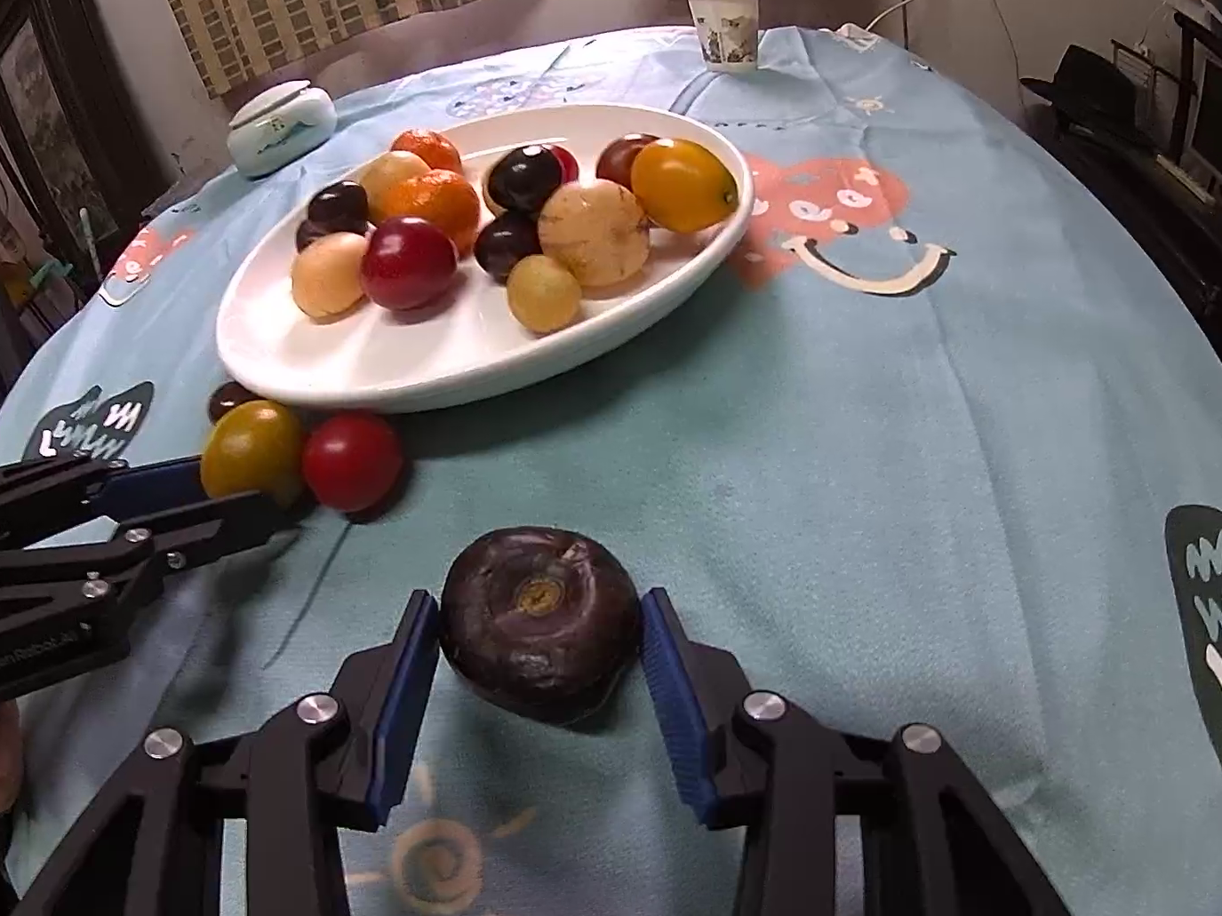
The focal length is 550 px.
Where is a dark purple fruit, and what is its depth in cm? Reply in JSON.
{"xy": [538, 605], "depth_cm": 11.4}
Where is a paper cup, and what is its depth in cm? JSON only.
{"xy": [725, 19], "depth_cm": 35.2}
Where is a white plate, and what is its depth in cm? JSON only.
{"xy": [449, 332], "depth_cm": 21.0}
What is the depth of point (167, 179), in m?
1.272
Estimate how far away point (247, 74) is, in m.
0.915
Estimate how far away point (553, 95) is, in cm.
42.2
